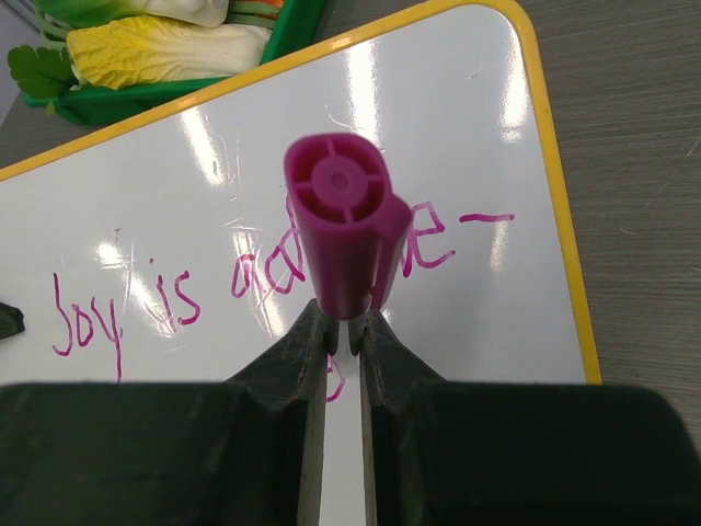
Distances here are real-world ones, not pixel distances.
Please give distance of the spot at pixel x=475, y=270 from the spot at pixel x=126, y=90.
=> 42.4 centimeters.
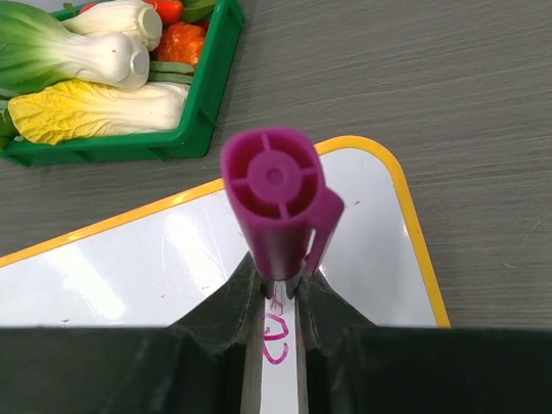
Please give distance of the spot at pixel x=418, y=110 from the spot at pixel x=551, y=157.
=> 11.9 centimeters.
